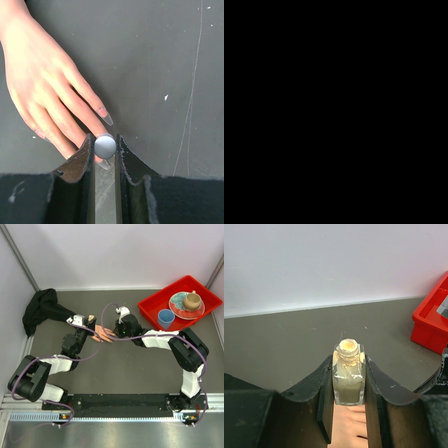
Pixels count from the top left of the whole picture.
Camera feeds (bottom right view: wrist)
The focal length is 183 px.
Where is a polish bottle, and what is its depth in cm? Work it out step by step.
Location: (348, 382)
Endpoints: (332, 372), (365, 372)
Apparent size = 365 - 332 = 33 px
True size: about 2.0 cm
Depth = focal length * true size / apparent size = 183 * 2.0 / 33 = 11.1 cm
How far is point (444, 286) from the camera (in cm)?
72.9
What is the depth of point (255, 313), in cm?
51.9
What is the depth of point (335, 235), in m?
0.467
